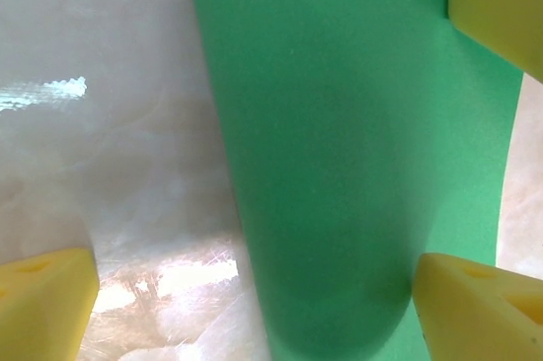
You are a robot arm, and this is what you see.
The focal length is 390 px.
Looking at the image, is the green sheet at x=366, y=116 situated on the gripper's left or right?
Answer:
Right.
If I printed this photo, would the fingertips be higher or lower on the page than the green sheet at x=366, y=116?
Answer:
Lower.
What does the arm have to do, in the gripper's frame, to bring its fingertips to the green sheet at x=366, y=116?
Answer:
Right by 2.6 cm, up by 3.4 cm, forward by 1.4 cm.
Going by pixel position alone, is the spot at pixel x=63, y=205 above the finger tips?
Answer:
Yes.
